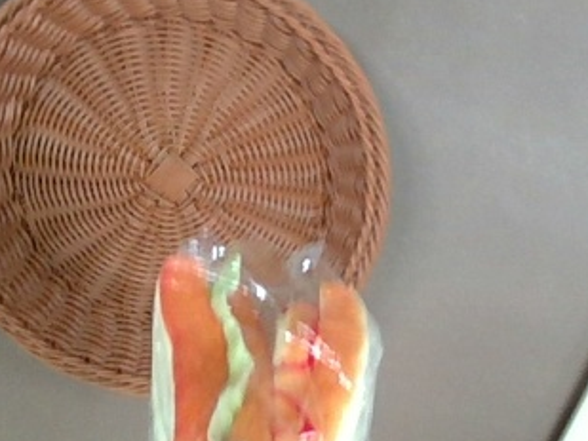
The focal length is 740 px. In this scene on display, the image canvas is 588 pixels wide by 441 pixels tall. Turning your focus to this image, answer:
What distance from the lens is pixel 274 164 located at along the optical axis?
516 millimetres

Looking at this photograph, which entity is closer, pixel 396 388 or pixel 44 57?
pixel 44 57

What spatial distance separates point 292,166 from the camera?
20.38 inches

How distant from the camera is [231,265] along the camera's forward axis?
7.52 inches

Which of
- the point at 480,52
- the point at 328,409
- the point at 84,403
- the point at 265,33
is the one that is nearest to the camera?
the point at 328,409

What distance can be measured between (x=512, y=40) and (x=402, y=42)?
81 mm

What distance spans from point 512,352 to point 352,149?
217mm

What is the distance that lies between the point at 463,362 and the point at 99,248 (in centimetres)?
28.8

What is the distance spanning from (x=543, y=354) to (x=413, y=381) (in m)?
0.107

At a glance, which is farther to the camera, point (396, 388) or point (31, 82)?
point (396, 388)

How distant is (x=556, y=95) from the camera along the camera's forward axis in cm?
53.6

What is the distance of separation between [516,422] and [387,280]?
16.5cm

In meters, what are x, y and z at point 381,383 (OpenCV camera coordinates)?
(0.069, 0.128, 0.572)

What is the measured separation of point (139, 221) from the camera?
519 millimetres

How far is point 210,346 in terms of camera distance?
159 millimetres

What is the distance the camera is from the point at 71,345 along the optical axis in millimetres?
510

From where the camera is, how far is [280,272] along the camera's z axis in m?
0.186

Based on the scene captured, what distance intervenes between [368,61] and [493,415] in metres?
0.297

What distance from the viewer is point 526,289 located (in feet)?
1.849

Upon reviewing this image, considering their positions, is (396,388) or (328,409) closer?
(328,409)

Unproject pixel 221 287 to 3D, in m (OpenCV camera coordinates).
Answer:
(-0.017, 0.016, 0.176)

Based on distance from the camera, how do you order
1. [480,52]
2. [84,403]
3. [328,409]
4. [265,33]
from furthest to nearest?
1. [84,403]
2. [480,52]
3. [265,33]
4. [328,409]

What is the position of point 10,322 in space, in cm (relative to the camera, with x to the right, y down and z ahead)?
(-18.5, 6.7, 49.5)
